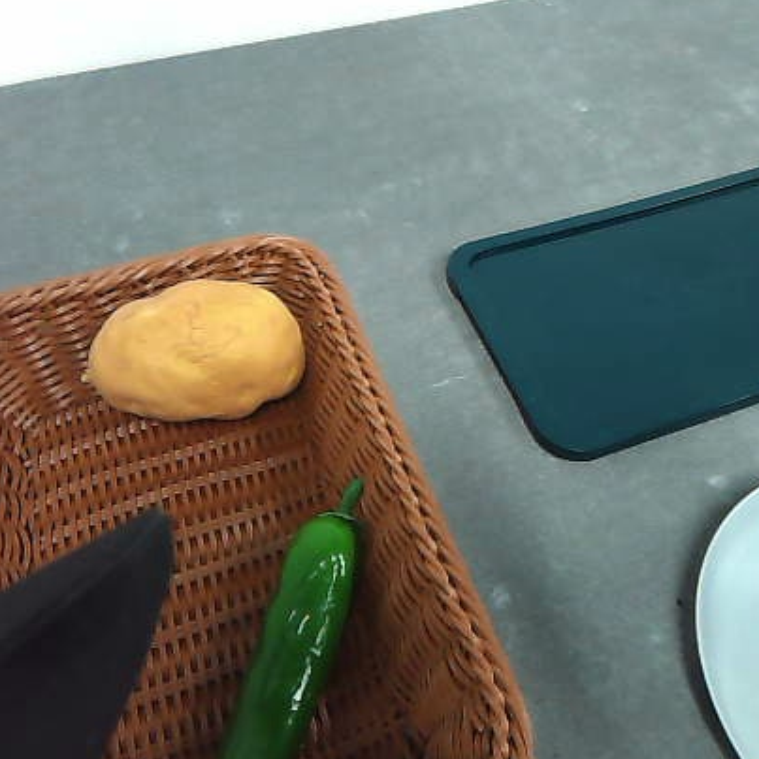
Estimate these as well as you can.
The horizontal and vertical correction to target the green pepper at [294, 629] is 3.0 in to the left and 6.1 in down.
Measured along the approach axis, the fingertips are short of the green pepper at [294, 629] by 6.4 in.
